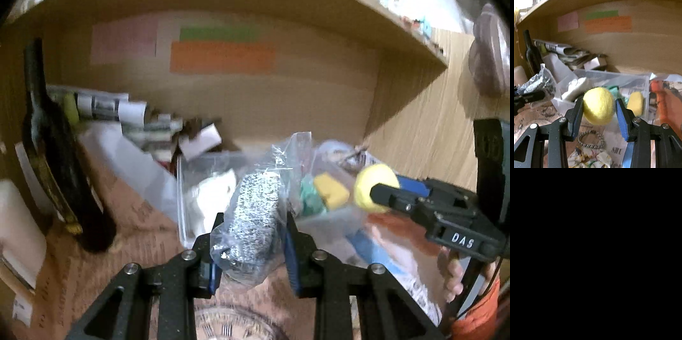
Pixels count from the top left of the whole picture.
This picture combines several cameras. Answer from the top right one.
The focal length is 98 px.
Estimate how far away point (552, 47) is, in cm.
35.9
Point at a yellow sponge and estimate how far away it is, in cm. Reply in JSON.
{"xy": [636, 102], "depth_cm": 20.9}
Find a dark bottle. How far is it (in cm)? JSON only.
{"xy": [530, 55], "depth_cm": 31.6}
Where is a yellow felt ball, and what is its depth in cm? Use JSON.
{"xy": [598, 106], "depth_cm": 10.4}
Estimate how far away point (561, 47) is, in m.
0.346
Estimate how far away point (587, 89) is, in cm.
29.7
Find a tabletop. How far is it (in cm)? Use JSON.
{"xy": [541, 115], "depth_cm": 26.7}
